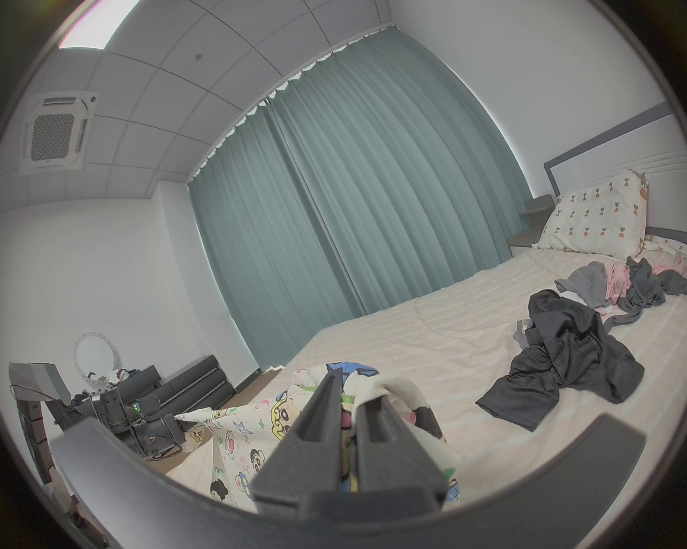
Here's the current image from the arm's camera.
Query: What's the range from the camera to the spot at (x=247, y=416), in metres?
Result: 0.11
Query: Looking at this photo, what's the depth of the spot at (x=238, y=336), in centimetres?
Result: 212
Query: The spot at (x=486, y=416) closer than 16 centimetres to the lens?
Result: no
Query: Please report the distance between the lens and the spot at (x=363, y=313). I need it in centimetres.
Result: 158
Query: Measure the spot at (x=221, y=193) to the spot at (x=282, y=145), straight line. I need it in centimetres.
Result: 98
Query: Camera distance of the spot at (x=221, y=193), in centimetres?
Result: 188
